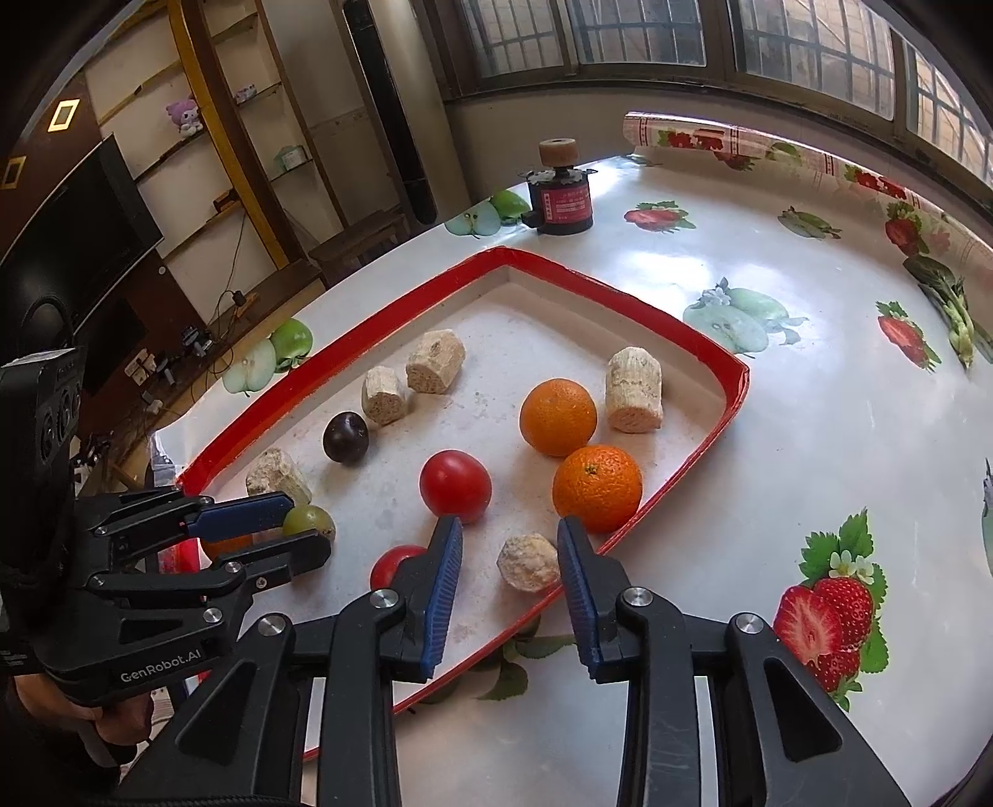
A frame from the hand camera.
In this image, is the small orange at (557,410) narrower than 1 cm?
No
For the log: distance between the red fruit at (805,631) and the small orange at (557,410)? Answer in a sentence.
A string stretched from the red fruit at (805,631) to the small orange at (557,410) would measure 14.8 cm.
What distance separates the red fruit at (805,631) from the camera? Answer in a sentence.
The red fruit at (805,631) is at a depth of 10.4 cm.
